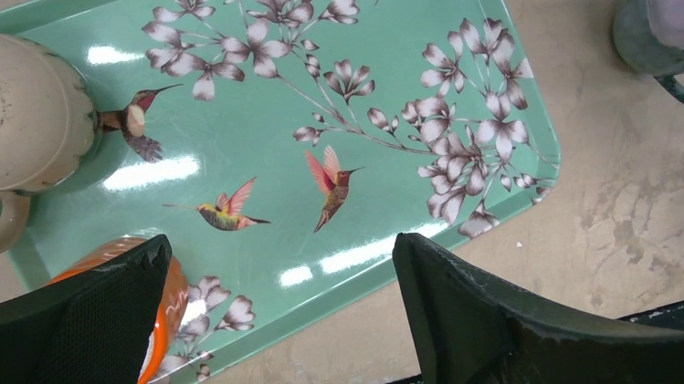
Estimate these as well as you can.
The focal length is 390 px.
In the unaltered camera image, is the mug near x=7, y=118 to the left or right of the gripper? Left
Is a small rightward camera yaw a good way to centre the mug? No
